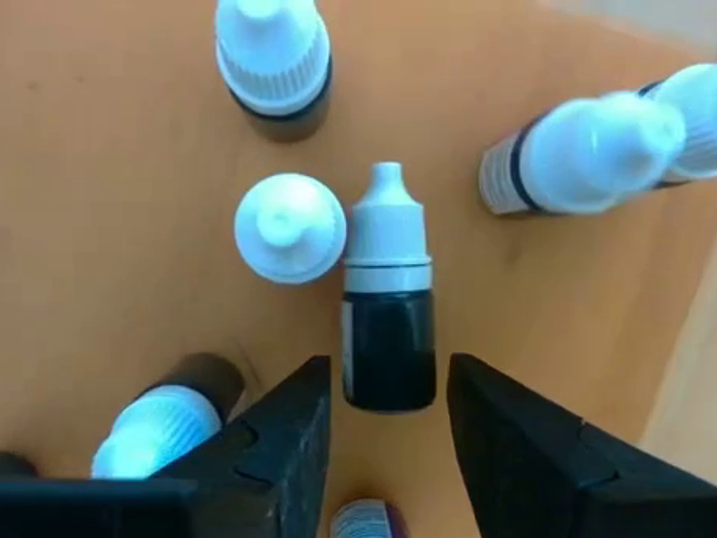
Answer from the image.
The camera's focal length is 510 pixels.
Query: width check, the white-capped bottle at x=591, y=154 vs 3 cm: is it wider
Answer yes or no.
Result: no
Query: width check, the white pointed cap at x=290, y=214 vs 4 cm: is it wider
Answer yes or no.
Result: no
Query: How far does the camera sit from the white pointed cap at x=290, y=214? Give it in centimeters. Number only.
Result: 7.1
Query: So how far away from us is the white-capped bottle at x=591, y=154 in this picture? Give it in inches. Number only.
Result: 2.9
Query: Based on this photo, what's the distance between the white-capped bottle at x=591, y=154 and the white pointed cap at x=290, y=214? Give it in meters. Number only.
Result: 0.044
